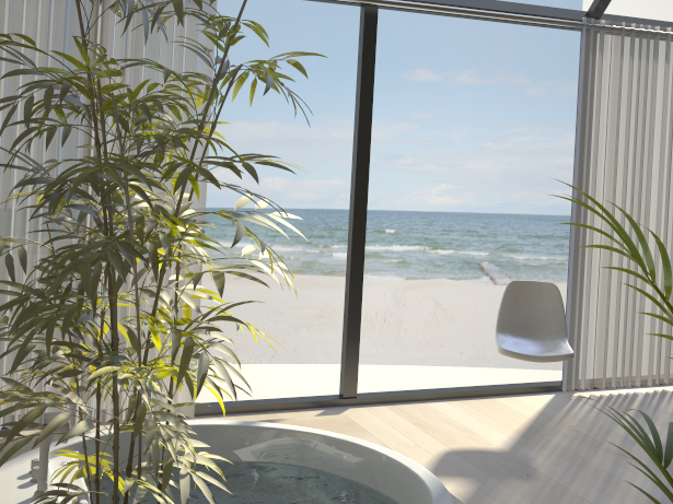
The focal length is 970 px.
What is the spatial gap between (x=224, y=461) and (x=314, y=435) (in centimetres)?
38

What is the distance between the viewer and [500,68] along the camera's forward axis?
1557 cm

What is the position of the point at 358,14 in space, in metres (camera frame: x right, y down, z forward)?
(0.35, -3.80, 15.23)

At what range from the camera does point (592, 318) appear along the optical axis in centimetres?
546

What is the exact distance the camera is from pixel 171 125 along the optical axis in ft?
7.26

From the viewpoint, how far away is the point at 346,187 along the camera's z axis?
1557 cm

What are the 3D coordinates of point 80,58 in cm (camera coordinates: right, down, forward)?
(-112, -85, 422)

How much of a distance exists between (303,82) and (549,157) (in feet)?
13.9

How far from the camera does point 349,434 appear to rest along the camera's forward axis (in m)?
4.19

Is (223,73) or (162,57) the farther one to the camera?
(162,57)

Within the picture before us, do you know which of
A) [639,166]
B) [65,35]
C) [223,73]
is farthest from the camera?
[639,166]

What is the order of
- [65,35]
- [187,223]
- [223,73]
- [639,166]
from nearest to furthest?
[187,223], [223,73], [65,35], [639,166]

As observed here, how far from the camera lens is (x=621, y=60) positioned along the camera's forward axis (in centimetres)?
530

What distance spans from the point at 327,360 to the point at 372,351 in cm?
74

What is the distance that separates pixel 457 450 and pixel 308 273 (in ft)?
36.9

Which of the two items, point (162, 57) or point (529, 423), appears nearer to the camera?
point (162, 57)

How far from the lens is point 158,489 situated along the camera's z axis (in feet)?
7.02

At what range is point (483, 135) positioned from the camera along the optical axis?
51.4 feet

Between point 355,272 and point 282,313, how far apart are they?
1072 cm

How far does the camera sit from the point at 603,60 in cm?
530

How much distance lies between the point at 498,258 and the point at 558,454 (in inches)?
458

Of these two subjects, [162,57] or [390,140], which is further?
[390,140]

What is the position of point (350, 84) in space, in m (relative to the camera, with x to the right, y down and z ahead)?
(0.22, -2.68, 15.36)
